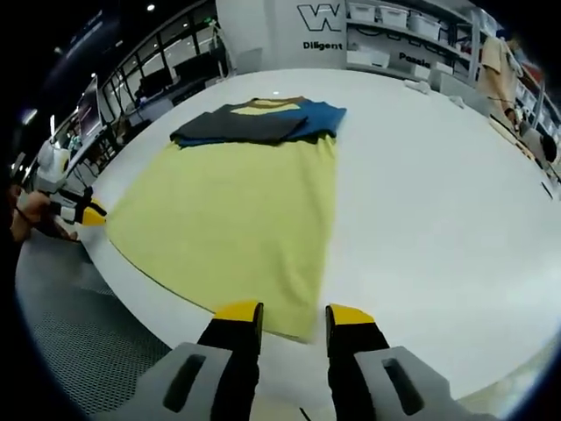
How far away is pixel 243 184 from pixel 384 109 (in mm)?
366

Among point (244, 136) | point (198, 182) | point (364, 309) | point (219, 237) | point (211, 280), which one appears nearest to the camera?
point (364, 309)

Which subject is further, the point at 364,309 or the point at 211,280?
the point at 211,280

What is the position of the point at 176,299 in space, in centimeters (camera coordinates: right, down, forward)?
(-10.1, 7.0, 13.0)

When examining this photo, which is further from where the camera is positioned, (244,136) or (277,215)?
(244,136)

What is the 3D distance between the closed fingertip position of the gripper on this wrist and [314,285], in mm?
10

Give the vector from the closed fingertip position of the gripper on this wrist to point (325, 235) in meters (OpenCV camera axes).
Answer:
(0.018, -0.042, 0.026)

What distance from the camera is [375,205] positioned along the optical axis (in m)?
0.169

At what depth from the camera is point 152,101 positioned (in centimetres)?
146.7

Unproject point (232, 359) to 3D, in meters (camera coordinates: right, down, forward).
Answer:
(-0.022, 0.053, 0.054)

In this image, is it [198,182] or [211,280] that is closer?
[211,280]

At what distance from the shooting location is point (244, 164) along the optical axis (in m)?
0.226

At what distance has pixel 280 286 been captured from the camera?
13.1cm

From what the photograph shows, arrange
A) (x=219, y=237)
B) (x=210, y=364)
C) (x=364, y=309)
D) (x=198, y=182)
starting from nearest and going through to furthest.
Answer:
1. (x=210, y=364)
2. (x=364, y=309)
3. (x=219, y=237)
4. (x=198, y=182)

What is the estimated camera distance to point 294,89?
0.450 meters

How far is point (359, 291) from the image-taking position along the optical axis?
4.87 inches

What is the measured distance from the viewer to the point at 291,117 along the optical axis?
0.294 metres

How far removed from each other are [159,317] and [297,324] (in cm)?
12.5

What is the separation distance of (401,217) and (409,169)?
88mm

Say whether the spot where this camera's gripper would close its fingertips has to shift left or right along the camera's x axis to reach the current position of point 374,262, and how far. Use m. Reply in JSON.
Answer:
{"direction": "right", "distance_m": 0.056}

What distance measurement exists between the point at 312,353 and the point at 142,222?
0.246 metres

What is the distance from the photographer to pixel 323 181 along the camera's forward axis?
19.2 cm

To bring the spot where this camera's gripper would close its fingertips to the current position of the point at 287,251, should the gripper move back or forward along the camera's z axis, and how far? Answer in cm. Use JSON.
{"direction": "forward", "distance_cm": 2.0}

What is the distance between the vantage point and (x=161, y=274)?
0.144 metres

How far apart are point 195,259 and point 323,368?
0.139m

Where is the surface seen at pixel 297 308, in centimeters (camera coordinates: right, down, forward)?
(0.5, 6.2, 12.0)

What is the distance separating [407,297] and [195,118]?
52.5cm
